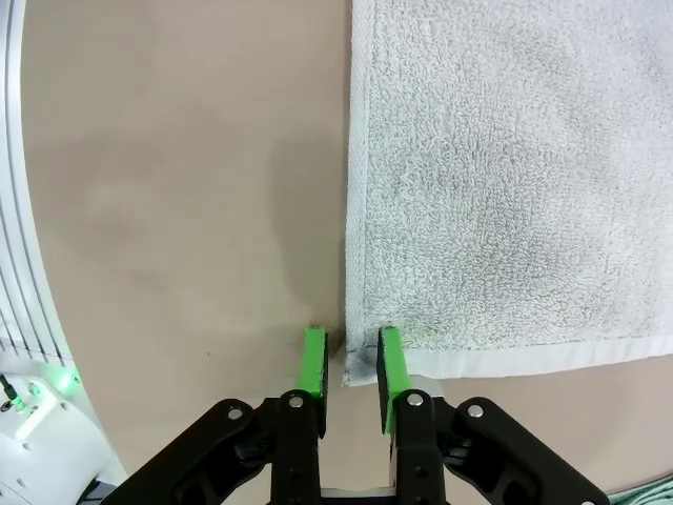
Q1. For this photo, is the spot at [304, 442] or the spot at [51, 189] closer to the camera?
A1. The spot at [304, 442] is nearer.

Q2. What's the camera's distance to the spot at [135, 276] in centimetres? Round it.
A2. Estimated at 15 cm.

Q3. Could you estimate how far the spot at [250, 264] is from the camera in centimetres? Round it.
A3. It's roughly 14 cm from the lens.

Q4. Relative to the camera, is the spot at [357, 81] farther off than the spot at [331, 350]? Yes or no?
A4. no

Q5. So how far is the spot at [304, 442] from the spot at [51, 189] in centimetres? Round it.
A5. Estimated: 15 cm.

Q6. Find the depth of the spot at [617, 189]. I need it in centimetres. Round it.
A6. 13 cm or so.

